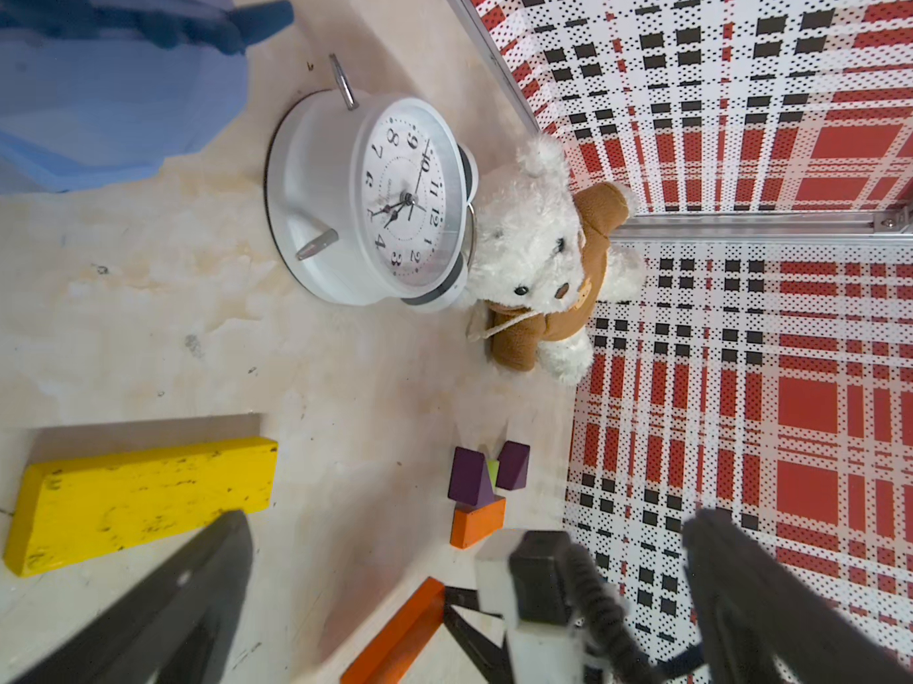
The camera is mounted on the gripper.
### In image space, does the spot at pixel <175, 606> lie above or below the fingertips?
Below.

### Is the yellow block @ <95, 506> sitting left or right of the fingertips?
Left.

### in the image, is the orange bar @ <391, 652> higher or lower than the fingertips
Lower.

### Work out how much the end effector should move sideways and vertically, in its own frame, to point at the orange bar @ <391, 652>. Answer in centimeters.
4.5 centimeters left, then 22.2 centimeters down.

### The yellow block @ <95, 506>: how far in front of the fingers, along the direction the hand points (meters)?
0.041 meters.

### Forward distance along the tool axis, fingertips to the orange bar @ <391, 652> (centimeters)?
8.5 centimeters.

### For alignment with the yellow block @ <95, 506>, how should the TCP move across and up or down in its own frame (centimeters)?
12.6 centimeters left, then 4.4 centimeters down.

